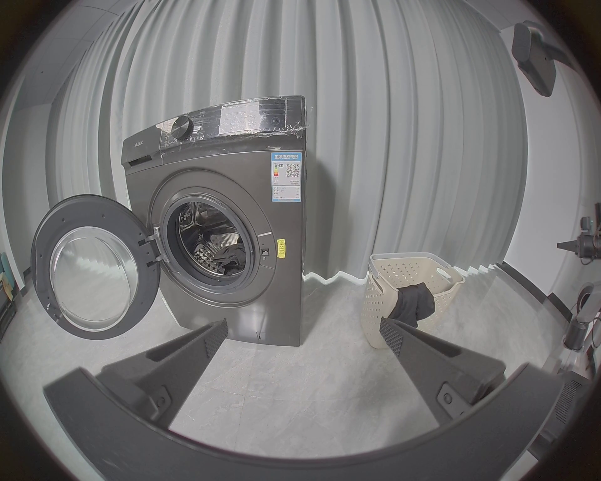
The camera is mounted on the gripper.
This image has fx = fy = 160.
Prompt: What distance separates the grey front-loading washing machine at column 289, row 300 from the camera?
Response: 49.6 centimeters

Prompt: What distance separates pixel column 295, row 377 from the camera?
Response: 50.2 centimeters

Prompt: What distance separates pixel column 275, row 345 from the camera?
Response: 62.2 centimeters

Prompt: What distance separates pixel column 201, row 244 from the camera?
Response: 76.0 centimeters

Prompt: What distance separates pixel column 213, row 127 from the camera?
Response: 30.0 centimeters

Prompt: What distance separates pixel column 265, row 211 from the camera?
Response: 38.5 centimeters

